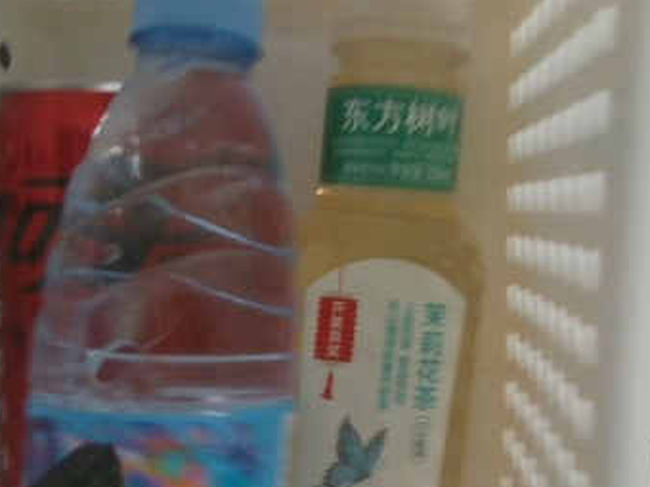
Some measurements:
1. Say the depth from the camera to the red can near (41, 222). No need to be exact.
approximately 0.25 m
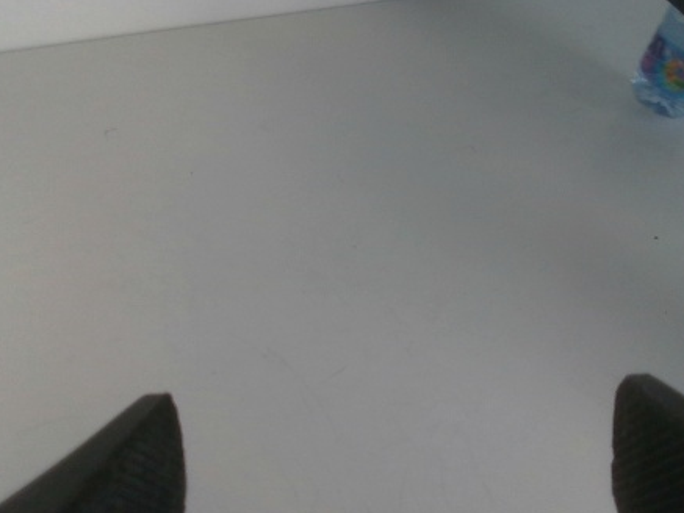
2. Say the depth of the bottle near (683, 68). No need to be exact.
approximately 0.54 m
